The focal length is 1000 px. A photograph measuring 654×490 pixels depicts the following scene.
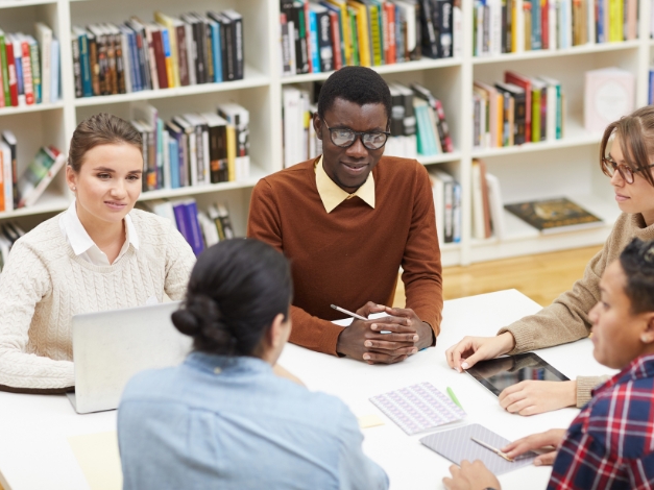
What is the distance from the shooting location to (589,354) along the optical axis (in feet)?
7.09

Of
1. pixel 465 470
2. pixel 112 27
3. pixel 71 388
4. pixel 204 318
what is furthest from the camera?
pixel 112 27

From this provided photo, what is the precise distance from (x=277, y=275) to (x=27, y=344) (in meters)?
1.03

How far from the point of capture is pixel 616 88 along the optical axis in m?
4.32

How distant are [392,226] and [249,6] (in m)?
1.73

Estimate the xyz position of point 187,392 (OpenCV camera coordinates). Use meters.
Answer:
(-0.19, 0.20, 1.35)

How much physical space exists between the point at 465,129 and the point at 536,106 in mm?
355

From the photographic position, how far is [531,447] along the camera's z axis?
173 centimetres

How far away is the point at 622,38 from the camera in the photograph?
429 cm

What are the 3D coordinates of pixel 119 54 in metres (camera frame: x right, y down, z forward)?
(-0.75, -0.69, 3.66)

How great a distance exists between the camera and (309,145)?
4.00 metres

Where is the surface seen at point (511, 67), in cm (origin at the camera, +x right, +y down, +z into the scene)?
(83, -80, 448)

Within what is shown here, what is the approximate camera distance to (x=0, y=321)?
2045 mm

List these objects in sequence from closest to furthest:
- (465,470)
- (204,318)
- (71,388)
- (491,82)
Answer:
(204,318) → (465,470) → (71,388) → (491,82)

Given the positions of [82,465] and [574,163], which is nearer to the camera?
[82,465]

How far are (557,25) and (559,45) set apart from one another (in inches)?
3.2

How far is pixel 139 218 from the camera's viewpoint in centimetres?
232

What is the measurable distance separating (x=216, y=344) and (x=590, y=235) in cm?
344

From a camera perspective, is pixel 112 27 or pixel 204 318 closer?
pixel 204 318

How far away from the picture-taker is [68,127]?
3.66 metres

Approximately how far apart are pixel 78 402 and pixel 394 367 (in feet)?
2.12

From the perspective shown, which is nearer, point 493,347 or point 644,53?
point 493,347

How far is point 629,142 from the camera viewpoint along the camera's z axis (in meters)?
2.09
